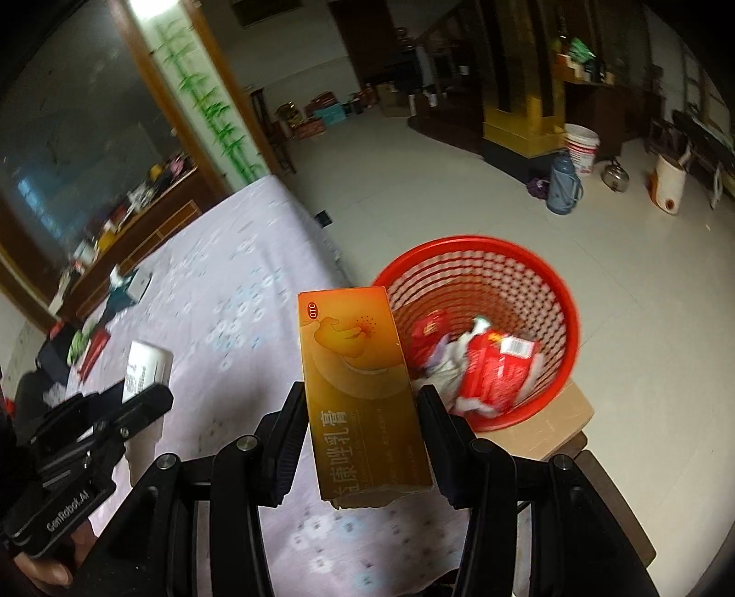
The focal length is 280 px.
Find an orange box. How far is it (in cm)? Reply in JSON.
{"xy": [371, 459], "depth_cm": 9.6}
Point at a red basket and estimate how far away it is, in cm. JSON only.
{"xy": [468, 276], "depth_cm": 31.8}
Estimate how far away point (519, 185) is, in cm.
152.5
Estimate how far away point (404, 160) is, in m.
2.107
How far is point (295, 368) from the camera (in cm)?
28.9
